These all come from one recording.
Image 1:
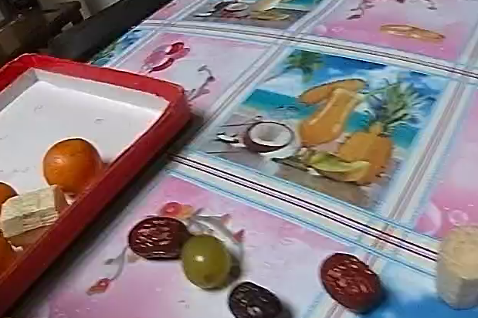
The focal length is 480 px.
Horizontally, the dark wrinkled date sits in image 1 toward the right.
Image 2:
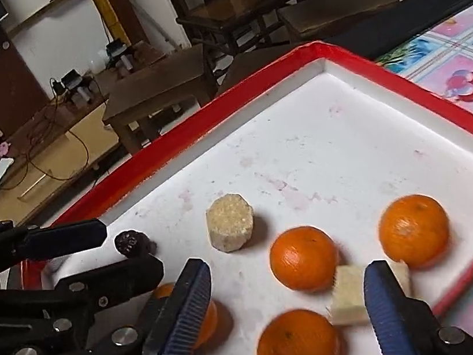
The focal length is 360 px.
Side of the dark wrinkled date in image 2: left.
